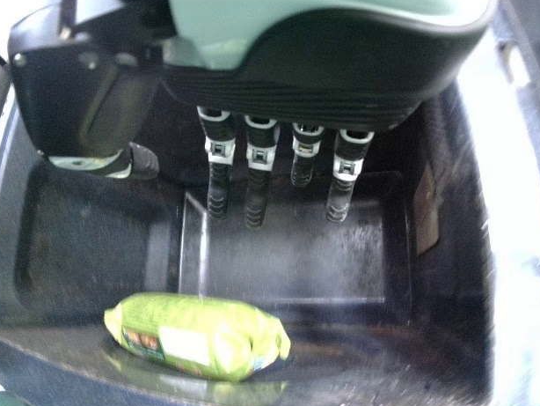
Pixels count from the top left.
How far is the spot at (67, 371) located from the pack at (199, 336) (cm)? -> 8.1
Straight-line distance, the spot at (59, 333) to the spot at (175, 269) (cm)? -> 22.3
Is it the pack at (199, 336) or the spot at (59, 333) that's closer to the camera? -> pack at (199, 336)
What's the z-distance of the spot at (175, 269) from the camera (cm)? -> 44.1
